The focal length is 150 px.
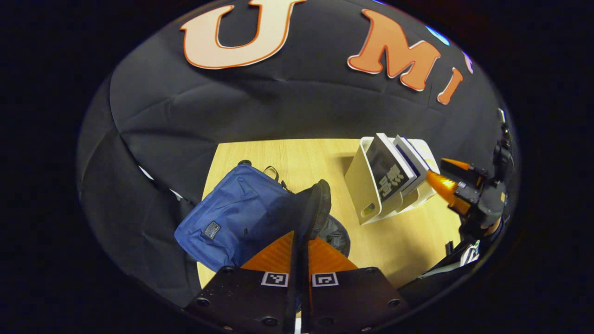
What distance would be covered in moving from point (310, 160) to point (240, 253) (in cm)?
45.3

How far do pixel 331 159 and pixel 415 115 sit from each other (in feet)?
1.65

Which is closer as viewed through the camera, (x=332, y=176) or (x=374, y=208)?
(x=374, y=208)

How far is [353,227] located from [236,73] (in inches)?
24.42

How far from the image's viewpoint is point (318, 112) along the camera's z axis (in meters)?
0.50

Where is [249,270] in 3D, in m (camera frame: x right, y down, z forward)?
(-0.027, 0.068, 0.068)

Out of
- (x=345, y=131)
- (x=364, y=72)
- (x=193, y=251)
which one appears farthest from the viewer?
(x=345, y=131)

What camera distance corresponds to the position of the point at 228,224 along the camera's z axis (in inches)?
11.20

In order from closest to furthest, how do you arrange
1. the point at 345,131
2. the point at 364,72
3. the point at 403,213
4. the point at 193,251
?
the point at 193,251 → the point at 364,72 → the point at 403,213 → the point at 345,131

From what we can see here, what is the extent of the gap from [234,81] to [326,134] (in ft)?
1.49

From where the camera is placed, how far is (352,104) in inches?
18.23

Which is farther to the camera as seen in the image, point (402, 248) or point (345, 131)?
point (345, 131)

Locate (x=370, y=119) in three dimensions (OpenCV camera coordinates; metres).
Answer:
(0.323, -0.248, 0.544)

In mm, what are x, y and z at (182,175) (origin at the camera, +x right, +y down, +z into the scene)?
(-606, 26, 629)

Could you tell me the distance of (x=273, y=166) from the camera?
1.845 ft

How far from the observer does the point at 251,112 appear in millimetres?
475

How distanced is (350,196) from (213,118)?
0.59 metres

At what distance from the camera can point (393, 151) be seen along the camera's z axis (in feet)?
1.02

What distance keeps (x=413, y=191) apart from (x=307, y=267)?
46.3cm

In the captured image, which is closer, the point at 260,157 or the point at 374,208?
the point at 374,208

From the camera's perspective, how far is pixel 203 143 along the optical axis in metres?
0.58

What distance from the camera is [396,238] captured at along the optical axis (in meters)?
0.37

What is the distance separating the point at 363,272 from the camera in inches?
2.43
